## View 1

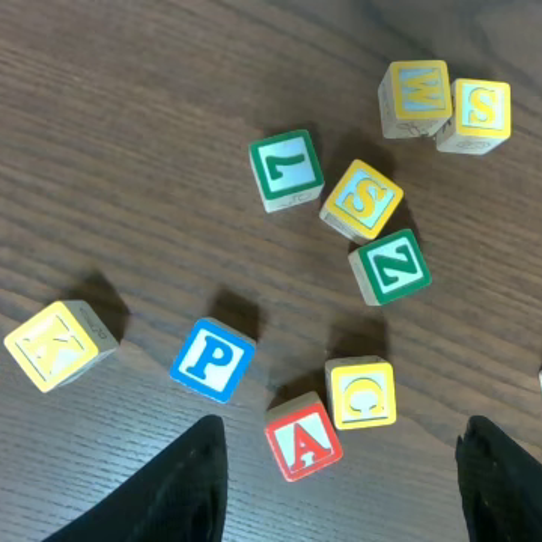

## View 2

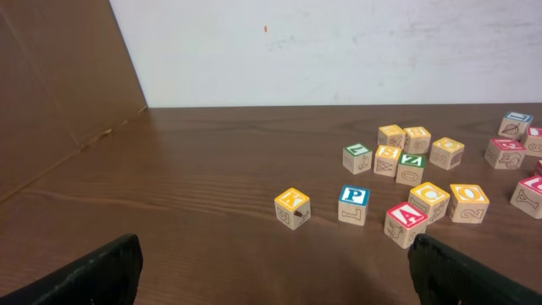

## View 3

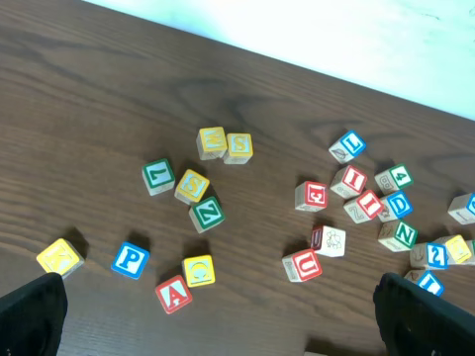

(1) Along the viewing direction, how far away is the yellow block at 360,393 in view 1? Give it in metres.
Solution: roughly 0.233m
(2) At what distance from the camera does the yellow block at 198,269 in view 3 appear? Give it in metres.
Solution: roughly 0.342m
